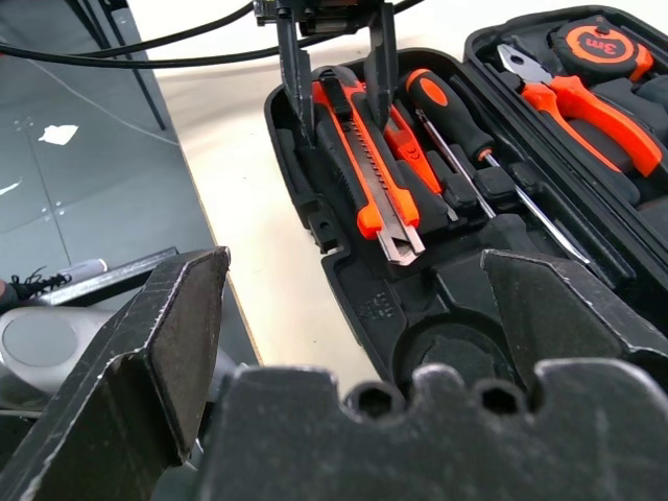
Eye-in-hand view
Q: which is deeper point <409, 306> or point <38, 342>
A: Point <38, 342>
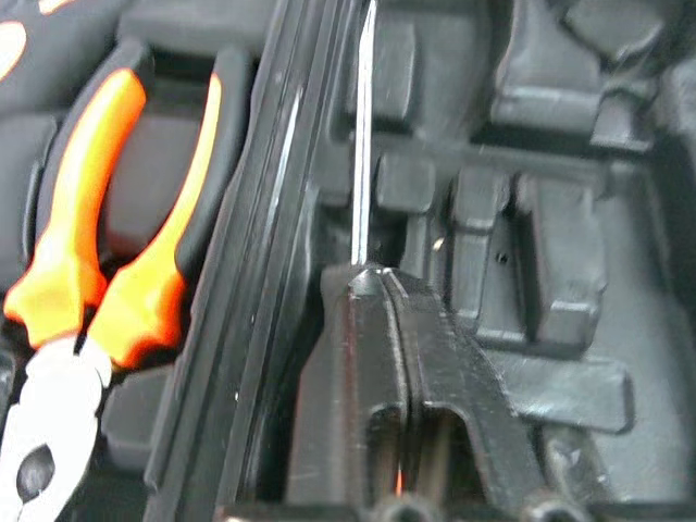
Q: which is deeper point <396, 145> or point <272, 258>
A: Point <396, 145>
